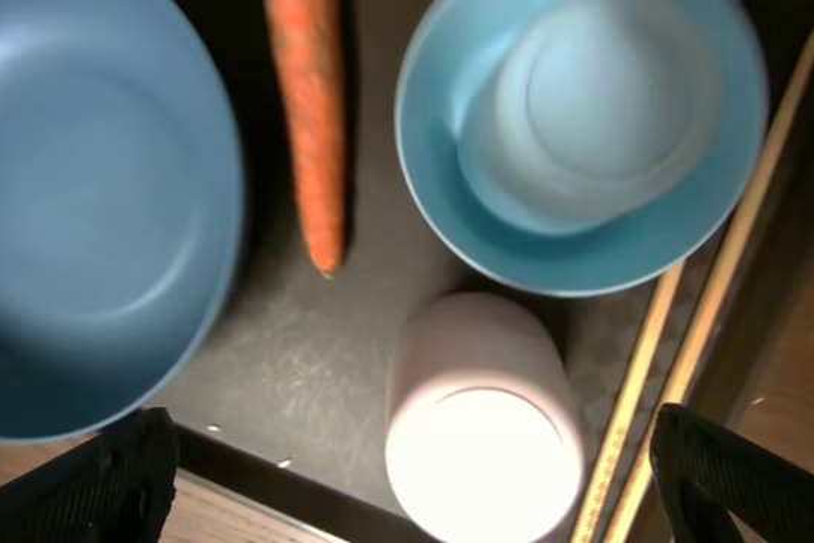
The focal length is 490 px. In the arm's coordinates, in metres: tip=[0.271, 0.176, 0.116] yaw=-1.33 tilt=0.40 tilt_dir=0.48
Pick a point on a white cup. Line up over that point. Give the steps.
White cup: at (486, 453)
Spot straight below the gripper: (419, 383)
Error right in the picture ≈ 0.019 m
Error up in the picture ≈ -0.018 m
Picture right, in the arm's axes = (cos(yaw), sin(yaw)) = (cos(-1.33), sin(-1.33)) = (0.238, -0.971)
Picture up, in the arm's axes = (-sin(yaw), cos(yaw)) = (0.971, 0.238)
Move = error right × picture right + error up × picture up = 0.019 × (0.238, -0.971) + (-0.018) × (0.971, 0.238) = (-0.013, -0.023) m
Goal = tip + move = (0.271, 0.176) + (-0.013, -0.023) = (0.258, 0.153) m
Length of the move = √((-0.013)² + (-0.023)²) = 0.026 m
Lined up before moving (within 0.02 m)? 0.026 ≥ 0.02, so no
